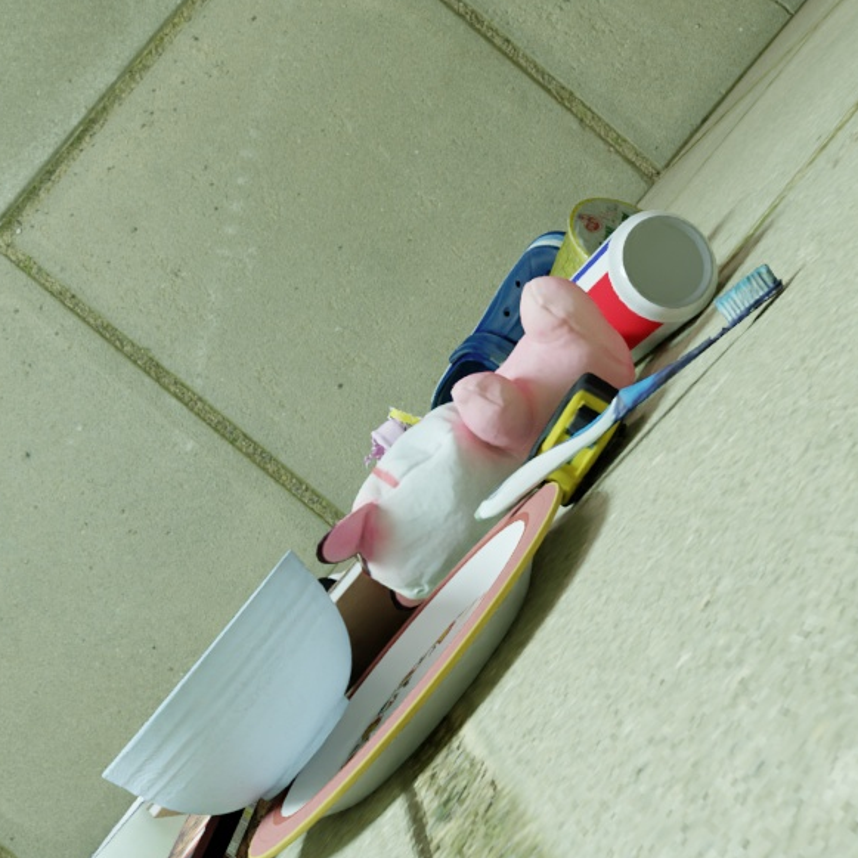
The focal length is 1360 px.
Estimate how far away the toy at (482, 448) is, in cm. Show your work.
Endpoints: (600, 311), (371, 577)
Real size: about 20.7 cm
Size in the image = sqrt((600 - 371)^2 + (577 - 311)^2) = 351 px
Depth = focal length * real size / size in the image = 1360 * 20.7 / 351 = 80.2 cm
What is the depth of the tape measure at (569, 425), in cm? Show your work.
Endpoints: (615, 389), (548, 482)
Real size: about 6.1 cm
Size in the image = sqrt((615 - 548)^2 + (482 - 389)^2) = 115 px
Depth = focal length * real size / size in the image = 1360 * 6.1 / 115 = 72.1 cm
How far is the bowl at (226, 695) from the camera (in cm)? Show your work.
Endpoints: (322, 585), (143, 801)
Real size: about 14.4 cm
Size in the image = sqrt((322 - 143)^2 + (801 - 585)^2) = 281 px
Depth = focal length * real size / size in the image = 1360 * 14.4 / 281 = 69.7 cm
